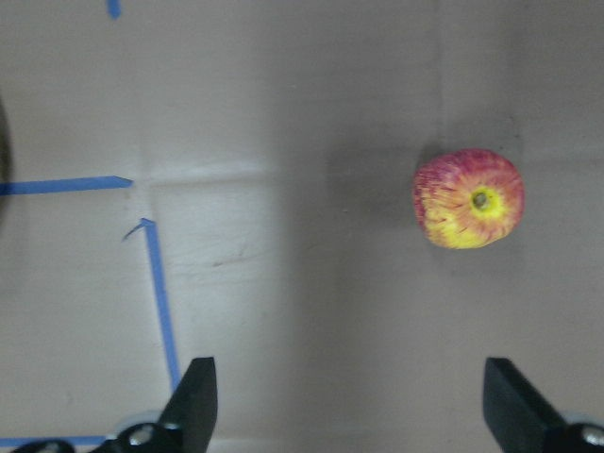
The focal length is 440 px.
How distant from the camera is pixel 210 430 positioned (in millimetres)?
141

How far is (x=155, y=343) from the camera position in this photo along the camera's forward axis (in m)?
0.45

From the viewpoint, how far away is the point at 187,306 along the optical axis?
0.44 m

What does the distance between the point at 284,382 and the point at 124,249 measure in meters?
0.21

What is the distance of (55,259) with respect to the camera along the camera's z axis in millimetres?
427

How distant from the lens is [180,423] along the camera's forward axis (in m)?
0.11

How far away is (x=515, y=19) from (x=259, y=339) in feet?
1.23

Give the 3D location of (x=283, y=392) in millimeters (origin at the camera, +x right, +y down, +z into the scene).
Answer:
(-23, 173, 452)

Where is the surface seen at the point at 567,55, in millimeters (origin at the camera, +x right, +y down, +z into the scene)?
(226, -147, 375)

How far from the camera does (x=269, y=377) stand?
449mm

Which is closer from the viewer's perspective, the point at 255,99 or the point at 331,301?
the point at 255,99

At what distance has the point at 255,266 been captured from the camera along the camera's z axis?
425mm

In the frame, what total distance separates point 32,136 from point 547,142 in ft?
1.53

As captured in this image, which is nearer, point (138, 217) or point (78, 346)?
point (138, 217)

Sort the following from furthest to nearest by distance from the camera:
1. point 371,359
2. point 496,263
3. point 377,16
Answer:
point 371,359 > point 496,263 > point 377,16

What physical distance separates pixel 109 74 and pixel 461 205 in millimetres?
319

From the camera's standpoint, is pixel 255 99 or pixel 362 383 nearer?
pixel 255 99

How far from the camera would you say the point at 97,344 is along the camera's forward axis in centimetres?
45.0

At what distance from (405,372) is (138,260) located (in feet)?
0.95

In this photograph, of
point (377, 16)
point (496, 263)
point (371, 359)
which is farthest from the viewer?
point (371, 359)

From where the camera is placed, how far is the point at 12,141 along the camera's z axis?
0.40 meters

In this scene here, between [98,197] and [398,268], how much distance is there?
292 millimetres

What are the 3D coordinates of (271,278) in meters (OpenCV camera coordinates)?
(-0.034, 0.052, 0.427)
